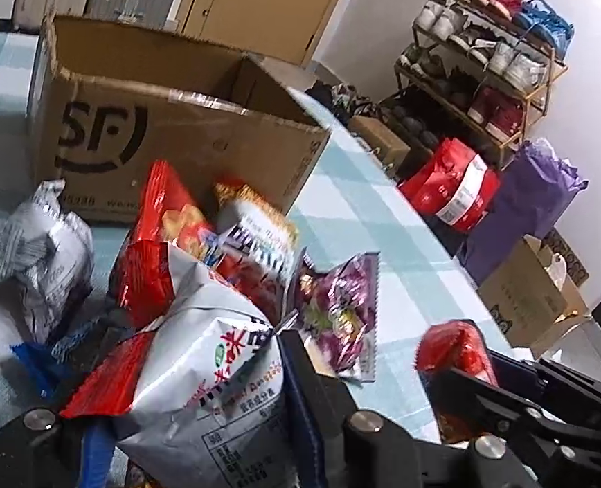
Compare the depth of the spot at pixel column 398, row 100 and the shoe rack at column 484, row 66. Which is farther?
The spot at pixel column 398, row 100.
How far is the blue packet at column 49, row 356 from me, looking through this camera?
About 7.4in.
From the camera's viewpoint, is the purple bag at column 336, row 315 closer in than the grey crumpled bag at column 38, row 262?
No.
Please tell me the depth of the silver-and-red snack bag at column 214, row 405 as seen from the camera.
About 4.0in.
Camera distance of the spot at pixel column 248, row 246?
About 11.1in.
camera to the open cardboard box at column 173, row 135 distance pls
About 10.8in.
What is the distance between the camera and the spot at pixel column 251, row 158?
About 12.7in.
